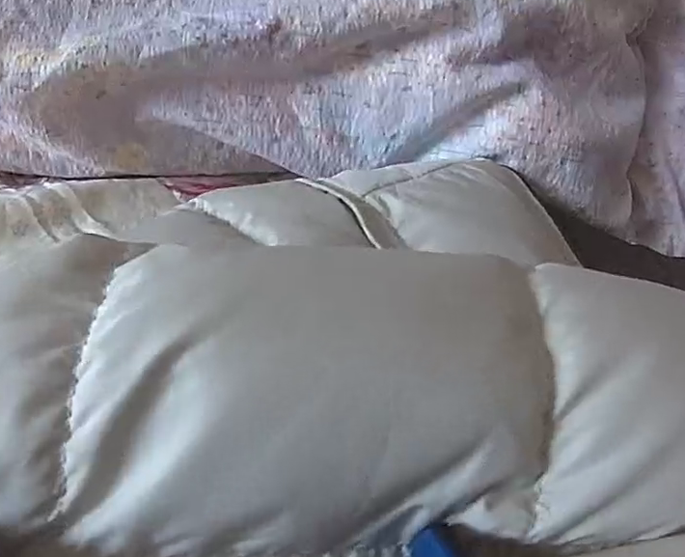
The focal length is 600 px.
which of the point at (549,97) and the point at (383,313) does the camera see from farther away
The point at (549,97)

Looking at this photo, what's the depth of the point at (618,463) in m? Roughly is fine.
0.12 metres

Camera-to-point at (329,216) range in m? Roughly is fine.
0.21 metres

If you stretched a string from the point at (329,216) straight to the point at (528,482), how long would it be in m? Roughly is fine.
0.12 metres

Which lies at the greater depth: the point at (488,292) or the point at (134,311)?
The point at (488,292)

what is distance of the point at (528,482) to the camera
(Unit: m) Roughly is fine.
0.12 metres

